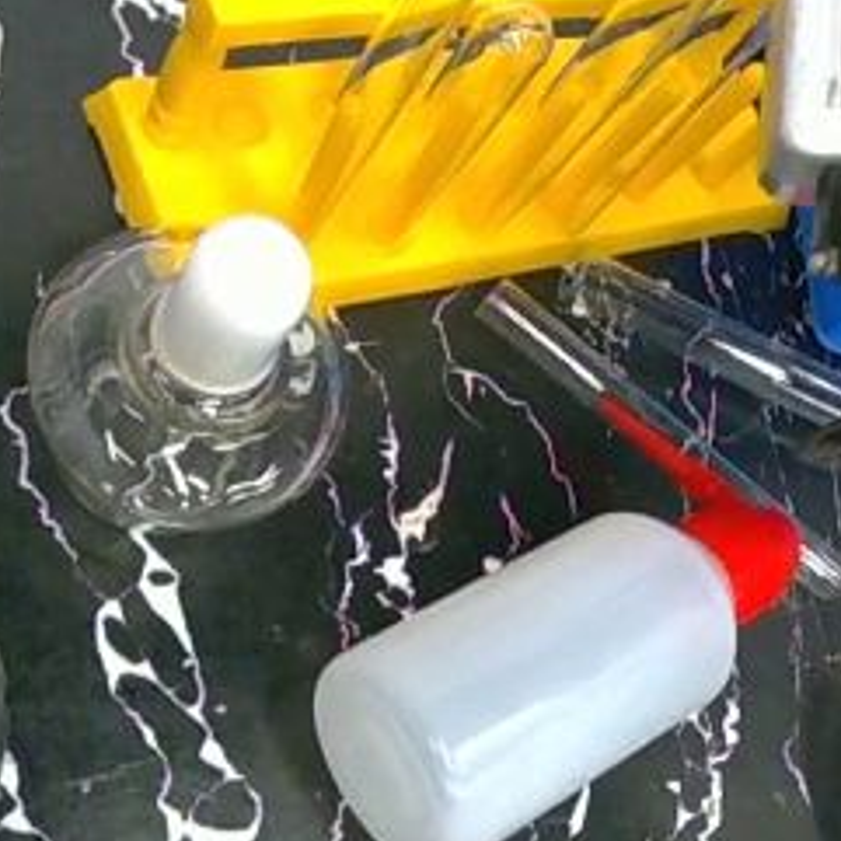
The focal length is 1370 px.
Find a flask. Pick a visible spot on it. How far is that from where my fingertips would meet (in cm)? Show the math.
Where the fingertips would meet: pixel (409, 674), depth ≈ 14.9 cm
Flask: pixel (183, 375), depth ≈ 30.5 cm
Forward = object depth − fingertip depth = 30.5 − 14.9 = 15.6 cm
Right of the fingertips ≈ -5.3 cm
Down from the fingertips ≈ -4.7 cm
Distance = √(forward² + right² + down²) = √(15.6² + (-5.3)² + (-4.7)²) = 17.1 cm
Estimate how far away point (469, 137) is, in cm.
36.1
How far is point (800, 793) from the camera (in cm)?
41.3
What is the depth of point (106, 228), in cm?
38.5
